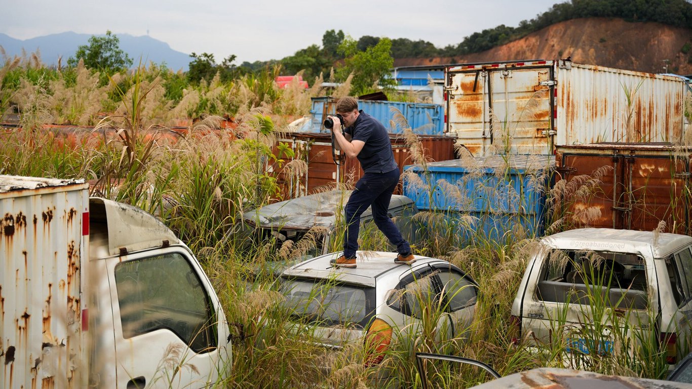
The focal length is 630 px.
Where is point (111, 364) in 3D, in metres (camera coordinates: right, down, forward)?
(-1.25, 0.91, 3.35)

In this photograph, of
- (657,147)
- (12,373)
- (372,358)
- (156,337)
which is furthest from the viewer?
(657,147)

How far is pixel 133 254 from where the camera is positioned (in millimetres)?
3623

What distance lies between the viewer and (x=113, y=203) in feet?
11.5

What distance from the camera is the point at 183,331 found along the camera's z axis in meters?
3.96

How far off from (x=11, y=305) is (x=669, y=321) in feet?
14.6

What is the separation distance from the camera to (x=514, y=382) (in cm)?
266

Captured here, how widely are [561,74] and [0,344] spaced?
11298mm

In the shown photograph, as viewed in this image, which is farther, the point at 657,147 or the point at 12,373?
the point at 657,147

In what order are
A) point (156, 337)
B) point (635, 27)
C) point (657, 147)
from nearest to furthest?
point (156, 337), point (657, 147), point (635, 27)

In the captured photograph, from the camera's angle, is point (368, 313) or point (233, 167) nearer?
point (368, 313)

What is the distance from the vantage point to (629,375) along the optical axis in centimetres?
446

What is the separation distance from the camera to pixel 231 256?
223 inches

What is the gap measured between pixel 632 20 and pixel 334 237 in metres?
65.9

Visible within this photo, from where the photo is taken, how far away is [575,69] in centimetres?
1259

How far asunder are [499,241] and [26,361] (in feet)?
17.6

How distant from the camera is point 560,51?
66312 mm

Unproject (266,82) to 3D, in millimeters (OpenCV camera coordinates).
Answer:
(-2662, -3727, 20969)

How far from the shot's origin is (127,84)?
16.9m

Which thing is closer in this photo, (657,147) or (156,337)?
(156,337)

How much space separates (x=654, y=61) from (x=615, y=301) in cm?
6349

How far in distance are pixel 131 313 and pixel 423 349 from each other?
88.2 inches

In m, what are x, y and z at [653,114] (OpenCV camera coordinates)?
(8.15, -2.13, 16.67)
